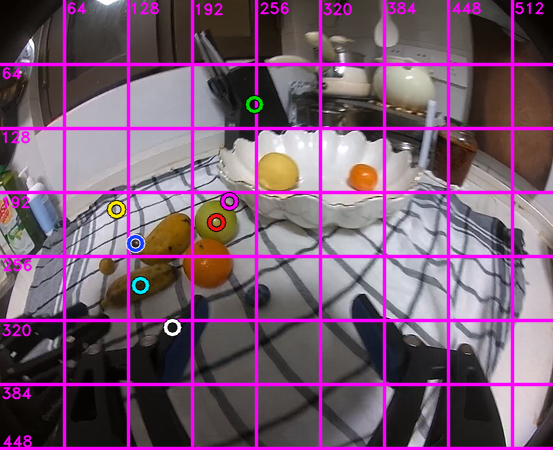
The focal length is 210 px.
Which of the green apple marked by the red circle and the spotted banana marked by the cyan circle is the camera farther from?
the green apple
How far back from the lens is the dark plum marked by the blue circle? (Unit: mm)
224 mm
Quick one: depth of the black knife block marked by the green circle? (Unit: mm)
418 mm
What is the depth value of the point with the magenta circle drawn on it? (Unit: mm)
310 mm
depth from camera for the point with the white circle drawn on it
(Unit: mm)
78 mm
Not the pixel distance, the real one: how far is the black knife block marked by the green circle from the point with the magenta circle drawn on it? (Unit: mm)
274 mm
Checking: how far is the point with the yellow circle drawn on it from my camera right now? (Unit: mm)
327 mm
